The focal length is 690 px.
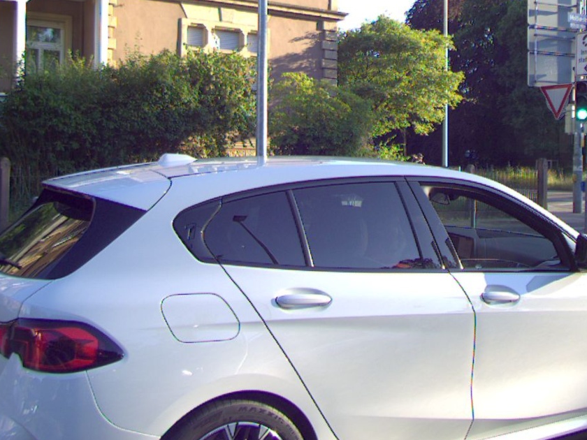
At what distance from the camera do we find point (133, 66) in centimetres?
1438

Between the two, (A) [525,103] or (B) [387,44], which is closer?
(B) [387,44]

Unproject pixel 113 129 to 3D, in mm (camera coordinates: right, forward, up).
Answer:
(-3787, 14462, 1843)

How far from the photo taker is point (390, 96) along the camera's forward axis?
2077 cm

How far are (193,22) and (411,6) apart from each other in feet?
159

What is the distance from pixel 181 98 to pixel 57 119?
269 cm

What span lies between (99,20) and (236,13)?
4.14 m

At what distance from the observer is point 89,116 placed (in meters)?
14.2

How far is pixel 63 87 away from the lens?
45.0 ft

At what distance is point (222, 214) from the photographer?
103 inches

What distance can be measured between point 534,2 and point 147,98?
40.9ft

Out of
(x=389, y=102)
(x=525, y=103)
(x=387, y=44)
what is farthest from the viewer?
(x=525, y=103)

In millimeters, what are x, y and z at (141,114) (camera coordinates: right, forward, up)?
(-3196, 14416, 2139)

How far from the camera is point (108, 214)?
8.14ft

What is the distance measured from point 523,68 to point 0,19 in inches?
582

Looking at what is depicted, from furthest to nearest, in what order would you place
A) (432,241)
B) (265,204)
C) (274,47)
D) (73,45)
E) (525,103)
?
(525,103) > (274,47) > (73,45) > (432,241) > (265,204)

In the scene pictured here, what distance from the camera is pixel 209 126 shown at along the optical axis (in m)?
17.2

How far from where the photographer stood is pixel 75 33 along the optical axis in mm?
18583

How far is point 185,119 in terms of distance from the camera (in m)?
15.1

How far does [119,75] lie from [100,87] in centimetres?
49

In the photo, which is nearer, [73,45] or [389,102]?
[73,45]

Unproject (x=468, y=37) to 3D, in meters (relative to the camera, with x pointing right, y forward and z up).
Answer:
(13.30, 50.88, 13.35)

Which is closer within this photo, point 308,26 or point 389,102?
point 308,26
